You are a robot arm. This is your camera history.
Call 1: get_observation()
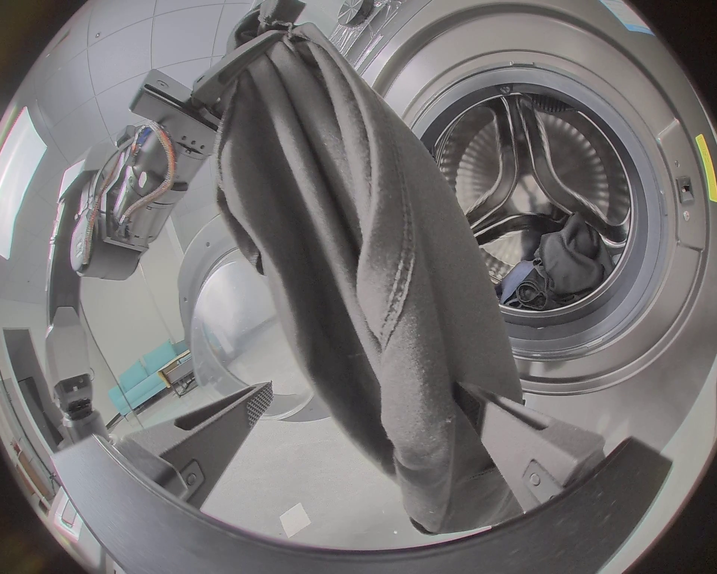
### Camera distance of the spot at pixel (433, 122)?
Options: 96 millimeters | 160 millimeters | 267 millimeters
160 millimeters

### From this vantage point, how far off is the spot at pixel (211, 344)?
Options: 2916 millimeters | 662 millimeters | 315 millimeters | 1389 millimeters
315 millimeters

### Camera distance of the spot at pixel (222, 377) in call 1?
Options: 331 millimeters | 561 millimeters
331 millimeters

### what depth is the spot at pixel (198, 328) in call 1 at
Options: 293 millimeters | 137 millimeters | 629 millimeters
293 millimeters

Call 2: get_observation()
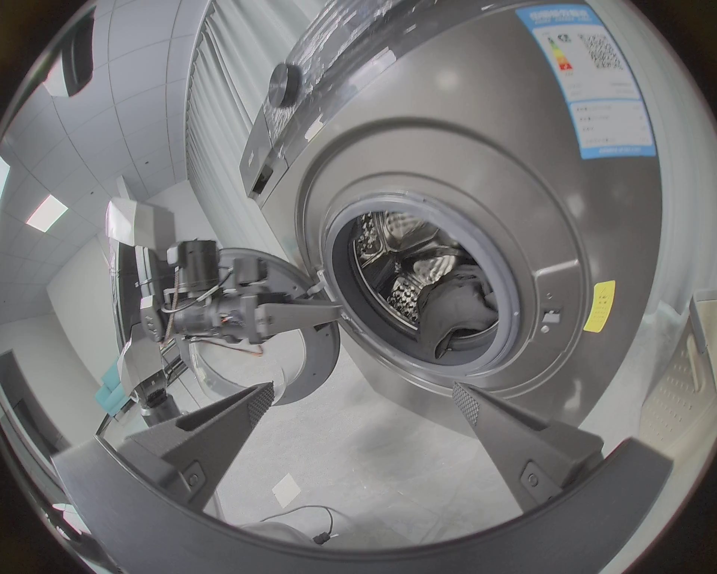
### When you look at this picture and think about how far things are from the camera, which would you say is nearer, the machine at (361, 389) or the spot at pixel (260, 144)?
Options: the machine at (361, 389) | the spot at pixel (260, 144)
the spot at pixel (260, 144)

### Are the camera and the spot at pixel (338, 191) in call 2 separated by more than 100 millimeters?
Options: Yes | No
Yes

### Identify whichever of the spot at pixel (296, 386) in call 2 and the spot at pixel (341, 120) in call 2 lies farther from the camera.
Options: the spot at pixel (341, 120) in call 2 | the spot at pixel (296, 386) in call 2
the spot at pixel (296, 386) in call 2

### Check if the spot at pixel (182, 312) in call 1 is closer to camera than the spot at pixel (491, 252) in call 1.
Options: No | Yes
Yes

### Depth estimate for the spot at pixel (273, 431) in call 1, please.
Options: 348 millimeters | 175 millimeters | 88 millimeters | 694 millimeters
694 millimeters

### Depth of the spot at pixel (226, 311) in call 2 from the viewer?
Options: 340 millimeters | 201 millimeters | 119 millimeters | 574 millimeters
201 millimeters

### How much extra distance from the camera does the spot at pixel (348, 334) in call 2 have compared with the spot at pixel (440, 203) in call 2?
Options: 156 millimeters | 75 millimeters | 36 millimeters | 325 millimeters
325 millimeters

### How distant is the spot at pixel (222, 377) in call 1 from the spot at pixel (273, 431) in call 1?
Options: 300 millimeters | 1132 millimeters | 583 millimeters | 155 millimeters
583 millimeters

